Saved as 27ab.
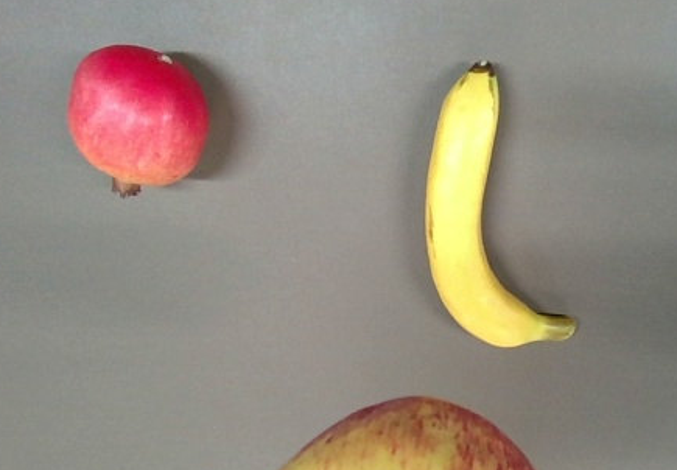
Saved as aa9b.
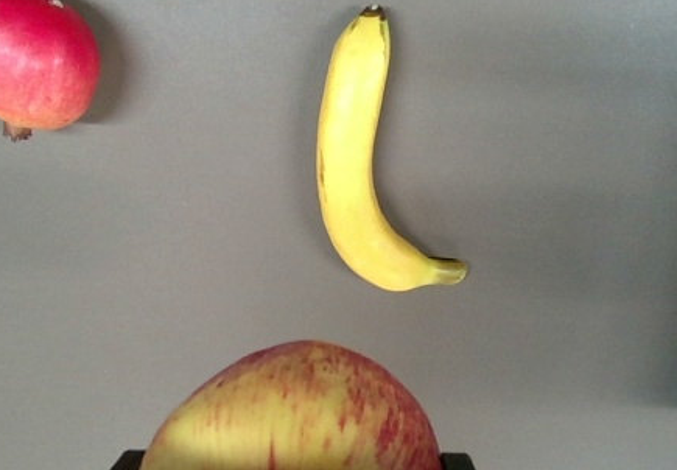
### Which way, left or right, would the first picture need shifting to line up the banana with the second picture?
Left.

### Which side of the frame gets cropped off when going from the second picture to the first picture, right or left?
Right.

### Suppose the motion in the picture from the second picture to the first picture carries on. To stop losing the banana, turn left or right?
Right.

